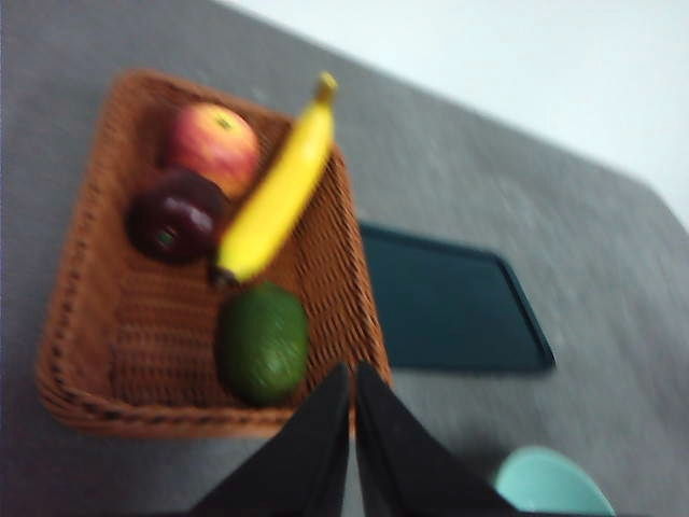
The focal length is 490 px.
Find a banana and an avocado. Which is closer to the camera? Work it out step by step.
Banana: pixel (275, 189), depth: about 38.7 cm
Avocado: pixel (261, 343), depth: about 29.6 cm
Compare the depths: 29.6 < 38.7
Closer to the camera: avocado
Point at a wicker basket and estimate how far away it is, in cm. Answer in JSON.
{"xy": [75, 367], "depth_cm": 24.3}
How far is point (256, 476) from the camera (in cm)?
7.5
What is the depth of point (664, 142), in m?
1.01
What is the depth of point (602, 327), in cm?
62.3
